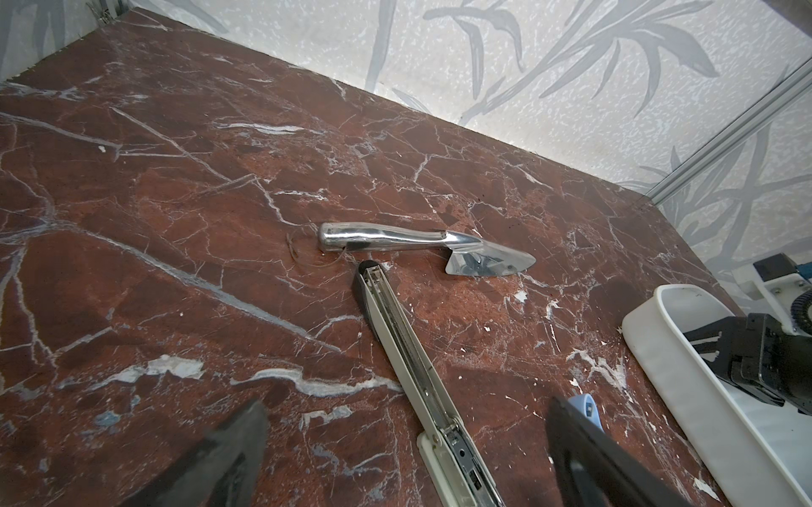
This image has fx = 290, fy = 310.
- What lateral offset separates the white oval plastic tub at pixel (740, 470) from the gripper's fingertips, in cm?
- Should be 32.8 centimeters right.
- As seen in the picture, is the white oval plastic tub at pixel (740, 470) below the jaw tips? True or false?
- True.
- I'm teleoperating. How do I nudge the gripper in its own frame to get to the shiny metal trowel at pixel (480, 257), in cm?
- It's 9.4 centimeters right, 7.1 centimeters down and 23.9 centimeters forward.
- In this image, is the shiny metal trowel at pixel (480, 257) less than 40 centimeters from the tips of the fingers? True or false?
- True
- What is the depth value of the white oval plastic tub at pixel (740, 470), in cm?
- It's roughly 27.6 centimeters from the lens.
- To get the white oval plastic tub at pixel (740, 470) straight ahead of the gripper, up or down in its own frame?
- Move the gripper down.
